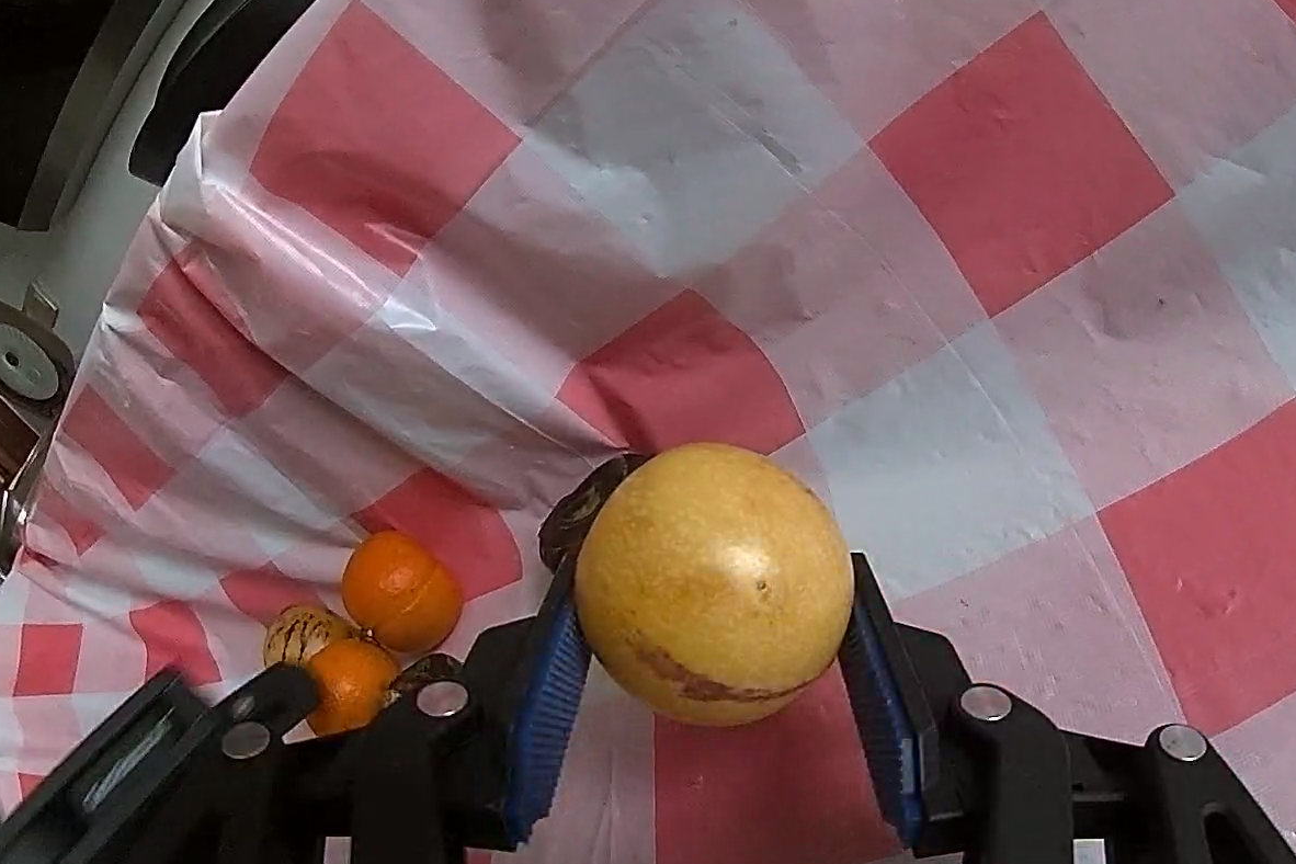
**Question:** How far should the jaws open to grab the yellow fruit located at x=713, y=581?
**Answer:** Best guess: 4.4 cm.

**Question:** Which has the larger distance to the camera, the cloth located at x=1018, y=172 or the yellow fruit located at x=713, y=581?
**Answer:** Farther: the cloth

